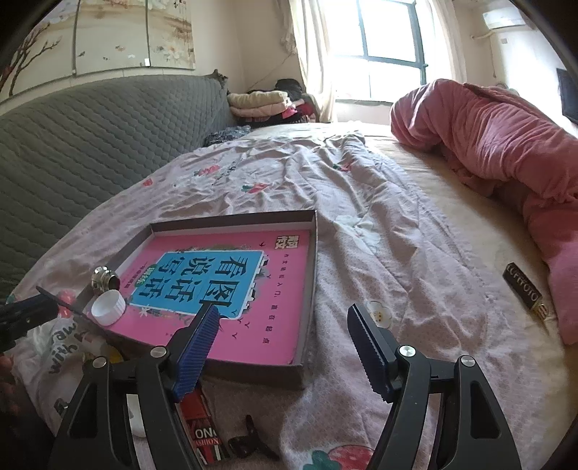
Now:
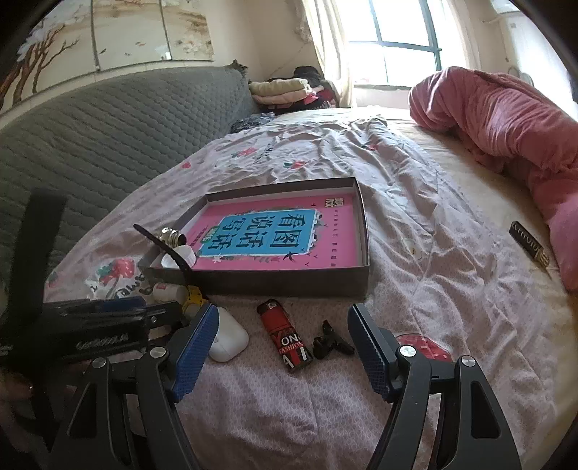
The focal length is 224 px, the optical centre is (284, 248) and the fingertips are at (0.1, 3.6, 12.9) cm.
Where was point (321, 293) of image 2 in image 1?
[247, 380]
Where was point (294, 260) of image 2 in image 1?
[222, 328]
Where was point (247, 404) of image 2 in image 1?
out of view
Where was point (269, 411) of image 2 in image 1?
out of view
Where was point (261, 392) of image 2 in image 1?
out of view
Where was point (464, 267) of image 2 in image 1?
[446, 343]
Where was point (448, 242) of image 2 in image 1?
[428, 307]
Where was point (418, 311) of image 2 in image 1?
[371, 415]
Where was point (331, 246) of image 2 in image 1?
[270, 311]
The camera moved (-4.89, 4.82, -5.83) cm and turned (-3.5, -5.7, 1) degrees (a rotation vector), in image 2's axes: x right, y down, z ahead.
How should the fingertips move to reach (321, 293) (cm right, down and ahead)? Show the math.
In image 1: (247, 380)
Lens distortion: too large to triangulate
Depth by eye ~ 21.4 cm
Right of the camera = (x - centre x) * depth / focal length = (321 - 284) * 21.4 / 224 = 3.5 cm
Down from the camera = (y - centre y) * depth / focal length = (293 - 248) * 21.4 / 224 = 4.3 cm
Offset = (right, down, depth) - fingertips = (3.5, 4.3, 21.4) - (0.1, 3.6, 12.9) = (3.4, 0.7, 8.5) cm
Is that point where the fingertips would close? no
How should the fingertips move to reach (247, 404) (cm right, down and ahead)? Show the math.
In image 1: out of view, so can't triangulate
Depth by eye ~ 14.2 cm
Right of the camera ~ -2.9 cm
Down from the camera ~ 12.2 cm
Offset = (right, down, depth) - fingertips = (-2.9, 12.2, 14.2) - (0.1, 3.6, 12.9) = (-3.0, 8.6, 1.3) cm
Is that point where the fingertips would close? no
